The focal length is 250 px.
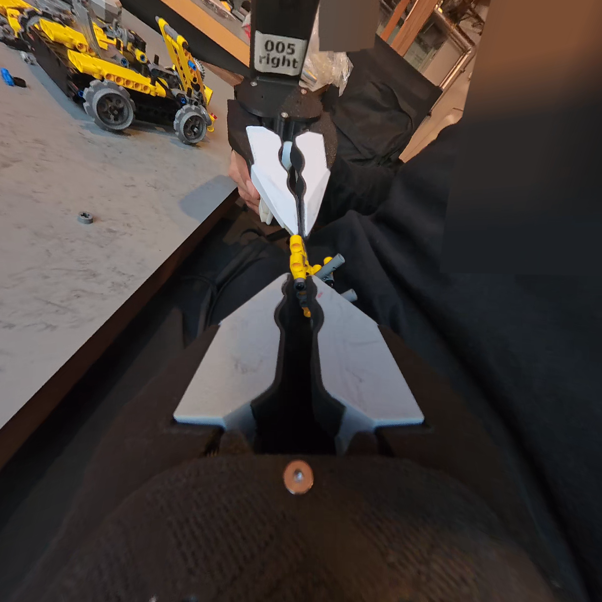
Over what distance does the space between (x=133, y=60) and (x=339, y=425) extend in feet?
1.252

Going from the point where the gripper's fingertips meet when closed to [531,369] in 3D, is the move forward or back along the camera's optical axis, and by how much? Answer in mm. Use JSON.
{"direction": "back", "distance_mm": 33}

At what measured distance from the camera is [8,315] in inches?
4.52

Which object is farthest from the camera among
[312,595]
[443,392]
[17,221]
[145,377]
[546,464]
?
[145,377]

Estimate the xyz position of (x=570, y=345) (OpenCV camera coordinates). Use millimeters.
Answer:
(124, 20, 116)

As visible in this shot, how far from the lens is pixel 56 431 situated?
0.501ft

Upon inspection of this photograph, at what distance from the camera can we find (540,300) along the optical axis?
129 millimetres

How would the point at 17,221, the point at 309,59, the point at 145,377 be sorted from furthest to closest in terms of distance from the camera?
the point at 309,59 > the point at 145,377 > the point at 17,221

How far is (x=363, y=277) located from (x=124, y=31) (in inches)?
12.36

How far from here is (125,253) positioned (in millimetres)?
166

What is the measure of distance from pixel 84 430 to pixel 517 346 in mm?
252

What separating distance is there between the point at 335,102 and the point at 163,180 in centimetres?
99.8

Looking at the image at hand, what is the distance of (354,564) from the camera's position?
0.040 m

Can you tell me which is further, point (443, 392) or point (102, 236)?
point (102, 236)

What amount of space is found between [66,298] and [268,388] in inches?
5.14

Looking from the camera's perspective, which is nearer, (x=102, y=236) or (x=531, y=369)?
(x=531, y=369)

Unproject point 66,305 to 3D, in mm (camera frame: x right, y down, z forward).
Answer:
(-120, 2, 129)

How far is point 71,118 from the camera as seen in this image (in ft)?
0.726

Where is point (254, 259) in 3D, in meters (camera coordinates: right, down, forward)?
(-0.066, -0.059, 0.358)

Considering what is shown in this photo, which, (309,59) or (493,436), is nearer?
(493,436)

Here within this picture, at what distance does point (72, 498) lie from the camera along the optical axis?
13.6 cm

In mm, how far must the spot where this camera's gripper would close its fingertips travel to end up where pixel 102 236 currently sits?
132

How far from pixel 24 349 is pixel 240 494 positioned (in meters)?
0.127

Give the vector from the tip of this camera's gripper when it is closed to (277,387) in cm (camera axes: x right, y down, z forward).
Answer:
(-0.7, 3.9, -8.0)

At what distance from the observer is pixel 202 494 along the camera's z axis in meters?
0.047

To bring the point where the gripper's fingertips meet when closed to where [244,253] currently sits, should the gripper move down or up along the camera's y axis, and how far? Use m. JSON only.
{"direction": "up", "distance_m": 0.051}

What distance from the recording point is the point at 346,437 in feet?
0.235
